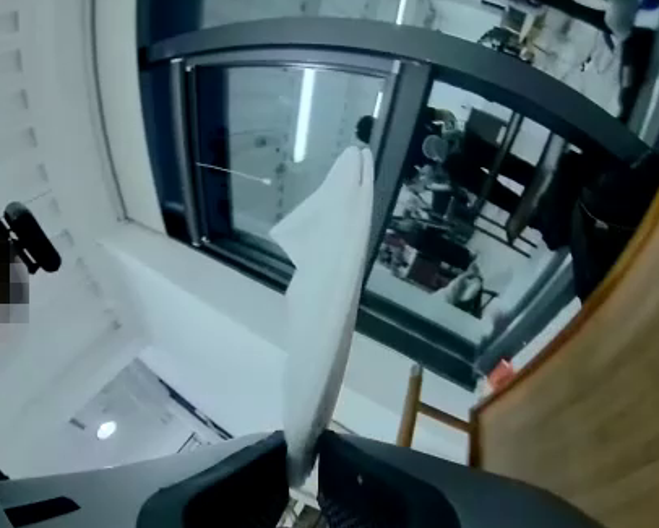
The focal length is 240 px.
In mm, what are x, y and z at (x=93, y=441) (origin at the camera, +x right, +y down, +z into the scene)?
(-4859, 3419, 2783)

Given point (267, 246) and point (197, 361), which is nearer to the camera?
point (267, 246)

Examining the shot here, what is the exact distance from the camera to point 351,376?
76.1cm

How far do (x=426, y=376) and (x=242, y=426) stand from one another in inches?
69.26

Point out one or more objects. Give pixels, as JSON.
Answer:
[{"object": "slipper", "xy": [325, 291]}]

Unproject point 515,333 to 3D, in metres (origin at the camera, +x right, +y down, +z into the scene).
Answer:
(0.627, 0.203, 0.702)

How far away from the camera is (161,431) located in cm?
392.8

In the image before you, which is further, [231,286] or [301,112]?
[231,286]

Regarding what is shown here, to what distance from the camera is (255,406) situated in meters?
1.276

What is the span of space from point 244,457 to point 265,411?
1463 mm

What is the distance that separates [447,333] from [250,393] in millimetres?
1060

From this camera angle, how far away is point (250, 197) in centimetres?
110.0

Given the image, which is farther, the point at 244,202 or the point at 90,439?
the point at 90,439

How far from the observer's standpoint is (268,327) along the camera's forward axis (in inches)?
33.83

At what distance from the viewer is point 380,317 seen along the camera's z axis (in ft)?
3.250

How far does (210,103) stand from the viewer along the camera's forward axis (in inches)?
33.25

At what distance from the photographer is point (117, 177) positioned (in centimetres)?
111.9

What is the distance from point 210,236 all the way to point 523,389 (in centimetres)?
125.3
